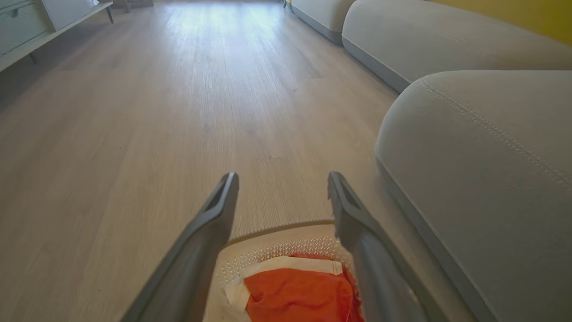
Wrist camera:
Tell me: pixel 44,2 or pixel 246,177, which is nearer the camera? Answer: pixel 246,177
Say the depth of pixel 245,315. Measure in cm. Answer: 41.1
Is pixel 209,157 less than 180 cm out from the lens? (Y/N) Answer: Y
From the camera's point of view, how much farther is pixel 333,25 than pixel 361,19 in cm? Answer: 26.9
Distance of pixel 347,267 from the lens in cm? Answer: 45.8
